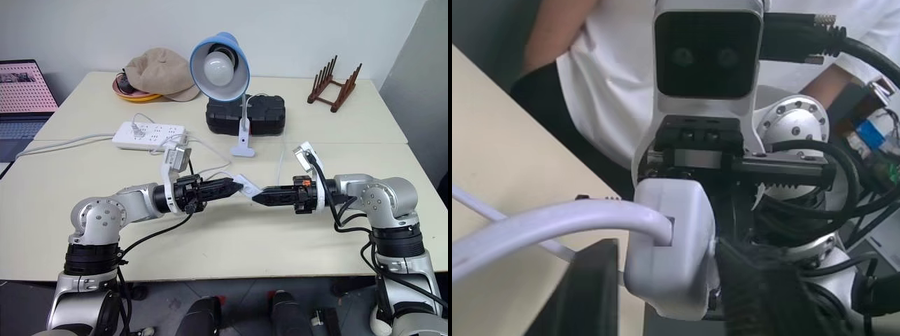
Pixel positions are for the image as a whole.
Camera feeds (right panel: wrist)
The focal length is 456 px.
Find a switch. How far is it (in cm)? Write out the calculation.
Pixel: (674, 245)
Opposite edges: (665, 316), (684, 180)
Apparent size = √((684 - 665)² + (316 - 180)²) = 137 px
Actual size ≈ 3.2 cm
Distance from the camera = focal length × actual size / apparent size = 456 × 3.2 / 137 = 10.7 cm
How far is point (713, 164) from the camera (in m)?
0.191
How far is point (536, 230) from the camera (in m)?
0.076
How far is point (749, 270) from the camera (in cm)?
8.0
